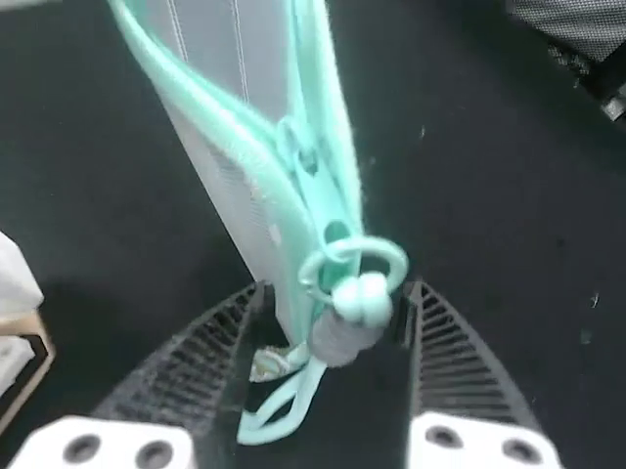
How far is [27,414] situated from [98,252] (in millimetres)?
98

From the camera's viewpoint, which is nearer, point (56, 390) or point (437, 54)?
point (56, 390)

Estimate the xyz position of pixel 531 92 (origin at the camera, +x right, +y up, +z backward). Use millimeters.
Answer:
(208, 126, -414)

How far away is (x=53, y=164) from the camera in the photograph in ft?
0.984

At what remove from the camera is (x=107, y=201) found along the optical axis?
29.7 cm

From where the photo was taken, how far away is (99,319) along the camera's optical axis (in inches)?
10.53

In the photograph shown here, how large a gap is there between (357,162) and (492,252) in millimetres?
124

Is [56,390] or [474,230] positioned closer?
[56,390]

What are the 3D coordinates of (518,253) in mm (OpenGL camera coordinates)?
(163, -20, -343)

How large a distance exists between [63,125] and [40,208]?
0.064m

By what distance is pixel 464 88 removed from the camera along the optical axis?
40.0cm

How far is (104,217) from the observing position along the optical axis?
293 millimetres

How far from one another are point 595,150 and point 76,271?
0.430 metres

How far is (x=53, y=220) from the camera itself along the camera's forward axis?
286 mm

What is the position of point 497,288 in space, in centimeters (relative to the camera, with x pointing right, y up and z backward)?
(14.0, -4.5, -32.7)

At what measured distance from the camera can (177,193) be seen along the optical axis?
308 millimetres

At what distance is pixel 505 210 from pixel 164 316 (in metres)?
0.268

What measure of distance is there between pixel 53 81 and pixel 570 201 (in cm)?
41.6

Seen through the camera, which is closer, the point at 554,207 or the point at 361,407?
the point at 361,407

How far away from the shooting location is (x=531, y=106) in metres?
0.407

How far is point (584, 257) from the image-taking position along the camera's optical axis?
35.3cm
